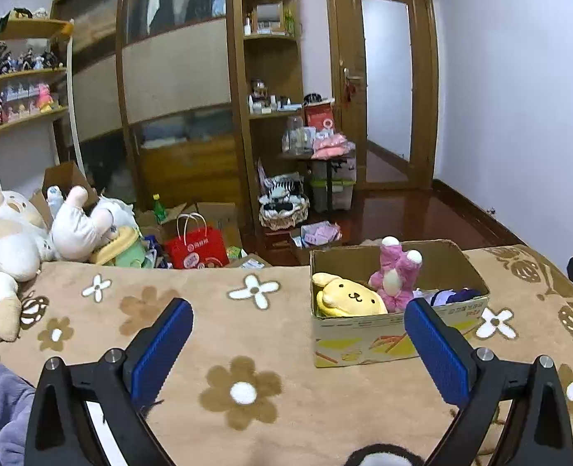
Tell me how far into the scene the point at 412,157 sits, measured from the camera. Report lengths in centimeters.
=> It's about 189.7 centimeters away.
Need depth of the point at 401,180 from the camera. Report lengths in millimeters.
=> Depth: 2043 millimeters.
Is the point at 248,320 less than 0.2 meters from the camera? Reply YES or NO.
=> NO
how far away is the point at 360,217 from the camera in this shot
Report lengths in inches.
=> It's roughly 65.2 inches from the lens.
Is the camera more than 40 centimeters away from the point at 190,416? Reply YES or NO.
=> NO
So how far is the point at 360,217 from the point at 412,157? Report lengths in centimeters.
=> I get 80.8 centimeters.
